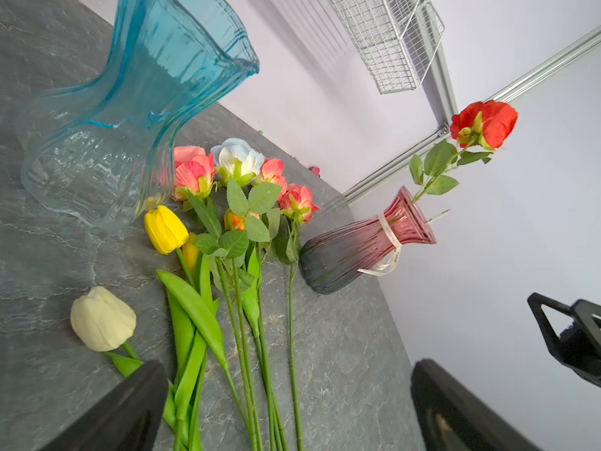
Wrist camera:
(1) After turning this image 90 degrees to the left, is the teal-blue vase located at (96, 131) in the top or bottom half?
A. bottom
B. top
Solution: A
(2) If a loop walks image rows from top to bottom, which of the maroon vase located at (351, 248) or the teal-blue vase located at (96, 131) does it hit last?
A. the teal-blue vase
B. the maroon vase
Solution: B
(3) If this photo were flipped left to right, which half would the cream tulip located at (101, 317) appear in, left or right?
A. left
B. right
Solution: B
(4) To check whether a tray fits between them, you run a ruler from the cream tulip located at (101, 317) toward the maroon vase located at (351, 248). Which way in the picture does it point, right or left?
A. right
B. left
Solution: A
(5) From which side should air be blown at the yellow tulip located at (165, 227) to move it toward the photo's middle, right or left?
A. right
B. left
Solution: B
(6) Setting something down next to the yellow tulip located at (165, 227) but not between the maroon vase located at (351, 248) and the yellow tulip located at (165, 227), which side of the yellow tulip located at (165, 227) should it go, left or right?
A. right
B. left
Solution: B
